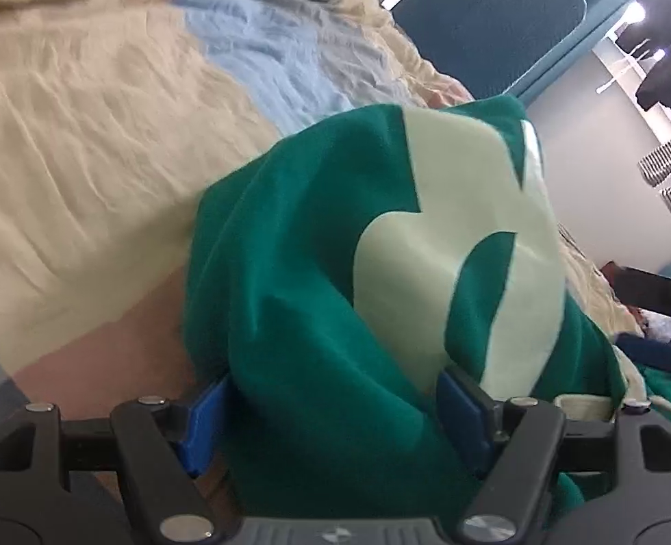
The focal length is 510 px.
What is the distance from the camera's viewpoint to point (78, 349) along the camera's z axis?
0.176 m

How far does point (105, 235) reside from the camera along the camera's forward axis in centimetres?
21.6

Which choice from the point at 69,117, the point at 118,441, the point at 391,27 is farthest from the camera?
the point at 391,27

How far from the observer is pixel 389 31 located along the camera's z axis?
73.5cm

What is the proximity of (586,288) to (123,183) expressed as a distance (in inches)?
26.51

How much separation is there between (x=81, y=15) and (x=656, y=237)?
268.8 centimetres

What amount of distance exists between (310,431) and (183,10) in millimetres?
361

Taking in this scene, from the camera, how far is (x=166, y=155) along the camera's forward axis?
26.9cm

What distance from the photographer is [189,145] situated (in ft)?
0.945

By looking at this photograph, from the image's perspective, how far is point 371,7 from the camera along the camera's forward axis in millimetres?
696

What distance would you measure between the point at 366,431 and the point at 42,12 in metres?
0.293

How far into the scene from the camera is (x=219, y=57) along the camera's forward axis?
14.68 inches

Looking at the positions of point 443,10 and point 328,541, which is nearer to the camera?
point 328,541

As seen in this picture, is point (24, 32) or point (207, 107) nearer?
point (24, 32)

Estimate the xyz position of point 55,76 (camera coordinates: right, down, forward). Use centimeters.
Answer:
(-15.0, -10.5, 23.3)

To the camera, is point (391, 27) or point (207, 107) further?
point (391, 27)

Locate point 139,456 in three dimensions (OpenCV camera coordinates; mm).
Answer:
(-33, 31, 79)

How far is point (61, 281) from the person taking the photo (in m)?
0.188

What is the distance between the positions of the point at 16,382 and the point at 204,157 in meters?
0.181

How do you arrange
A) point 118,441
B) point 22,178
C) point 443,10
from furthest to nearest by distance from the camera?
point 443,10, point 22,178, point 118,441

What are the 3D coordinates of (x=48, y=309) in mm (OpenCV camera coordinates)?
(-111, 15, 177)

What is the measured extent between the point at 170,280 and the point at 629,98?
2405 mm

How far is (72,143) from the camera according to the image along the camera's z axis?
224mm
